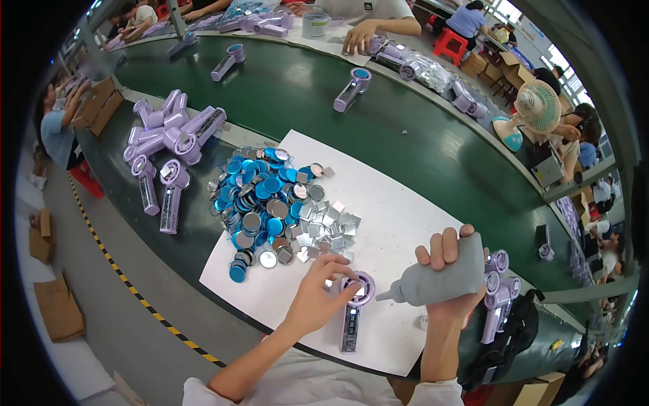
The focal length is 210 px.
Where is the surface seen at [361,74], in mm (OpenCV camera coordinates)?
(79, -364, 458)

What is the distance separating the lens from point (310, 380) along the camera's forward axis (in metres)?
0.333

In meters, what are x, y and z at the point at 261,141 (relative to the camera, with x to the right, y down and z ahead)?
(-0.155, -0.154, 0.416)

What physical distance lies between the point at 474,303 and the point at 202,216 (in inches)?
18.68

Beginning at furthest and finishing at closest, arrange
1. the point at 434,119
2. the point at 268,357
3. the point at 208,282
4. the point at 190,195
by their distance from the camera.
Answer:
the point at 434,119, the point at 190,195, the point at 208,282, the point at 268,357

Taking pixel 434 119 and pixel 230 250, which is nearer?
pixel 230 250

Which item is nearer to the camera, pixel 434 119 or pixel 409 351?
pixel 409 351

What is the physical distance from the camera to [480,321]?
371mm

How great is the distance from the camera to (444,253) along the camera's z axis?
18.3cm

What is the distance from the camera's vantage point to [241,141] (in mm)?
408

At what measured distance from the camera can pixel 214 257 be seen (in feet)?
1.119

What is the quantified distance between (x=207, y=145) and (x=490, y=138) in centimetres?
86.4

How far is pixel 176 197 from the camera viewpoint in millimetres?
333

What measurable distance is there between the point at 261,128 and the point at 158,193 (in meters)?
0.611

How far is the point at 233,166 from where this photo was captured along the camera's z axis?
0.367 m

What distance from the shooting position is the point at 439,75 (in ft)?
1.782

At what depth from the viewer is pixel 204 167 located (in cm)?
39.4

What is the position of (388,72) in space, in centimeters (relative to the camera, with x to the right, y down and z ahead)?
(18.4, -45.6, 54.7)

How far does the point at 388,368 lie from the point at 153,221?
0.612 m

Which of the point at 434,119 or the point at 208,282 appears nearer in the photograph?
the point at 208,282

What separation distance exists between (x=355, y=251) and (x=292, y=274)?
12.5 cm

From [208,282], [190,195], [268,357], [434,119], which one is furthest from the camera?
[434,119]

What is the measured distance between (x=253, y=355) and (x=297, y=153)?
0.380 m
